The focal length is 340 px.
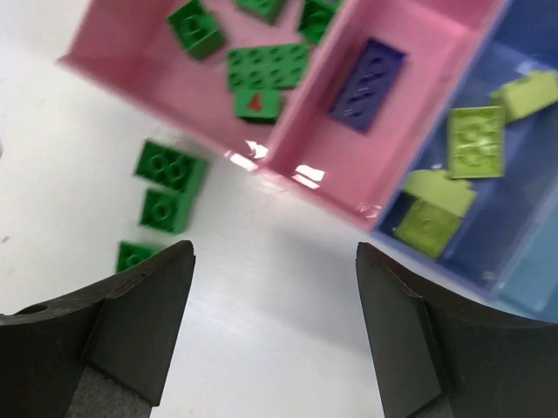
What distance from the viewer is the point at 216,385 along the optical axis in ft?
0.943

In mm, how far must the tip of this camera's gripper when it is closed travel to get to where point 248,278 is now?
139

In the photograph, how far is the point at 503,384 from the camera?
53 millimetres

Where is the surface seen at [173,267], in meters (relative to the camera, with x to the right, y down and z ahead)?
(-0.041, 0.022, 0.122)

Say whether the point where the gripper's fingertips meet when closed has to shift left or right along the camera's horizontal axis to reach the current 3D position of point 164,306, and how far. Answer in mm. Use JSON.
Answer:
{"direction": "left", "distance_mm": 35}

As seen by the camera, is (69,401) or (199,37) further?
(199,37)

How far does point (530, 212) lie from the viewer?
19.1 centimetres

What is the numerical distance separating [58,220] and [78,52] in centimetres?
15.5

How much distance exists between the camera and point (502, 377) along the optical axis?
0.053 m

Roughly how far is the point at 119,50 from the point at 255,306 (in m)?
0.223

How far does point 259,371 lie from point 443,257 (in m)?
0.173

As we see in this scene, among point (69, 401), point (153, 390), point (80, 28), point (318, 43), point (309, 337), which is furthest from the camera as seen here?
point (309, 337)

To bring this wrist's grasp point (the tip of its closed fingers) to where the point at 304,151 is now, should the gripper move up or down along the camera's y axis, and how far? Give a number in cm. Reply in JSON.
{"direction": "up", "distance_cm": 6.1}

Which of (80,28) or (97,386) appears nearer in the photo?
(97,386)

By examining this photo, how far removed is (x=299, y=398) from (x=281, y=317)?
0.226 feet

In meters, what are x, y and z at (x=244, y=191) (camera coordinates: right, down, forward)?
(-0.034, -0.012, 0.277)

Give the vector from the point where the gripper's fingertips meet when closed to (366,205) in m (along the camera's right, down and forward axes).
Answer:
(0.066, -0.020, 0.111)

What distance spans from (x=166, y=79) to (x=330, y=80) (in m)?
0.136

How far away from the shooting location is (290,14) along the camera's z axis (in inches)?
10.38

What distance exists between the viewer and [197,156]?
11.06 inches

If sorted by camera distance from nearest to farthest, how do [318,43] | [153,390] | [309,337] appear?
[153,390] → [318,43] → [309,337]

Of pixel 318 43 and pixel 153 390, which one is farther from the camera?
pixel 318 43

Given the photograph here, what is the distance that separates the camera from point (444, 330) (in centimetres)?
6.6

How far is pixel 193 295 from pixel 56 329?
234 millimetres

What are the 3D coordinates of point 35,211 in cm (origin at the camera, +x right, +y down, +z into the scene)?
(-22.7, 0.4, 30.5)

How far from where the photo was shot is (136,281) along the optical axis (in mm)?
96

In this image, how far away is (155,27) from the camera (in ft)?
0.898
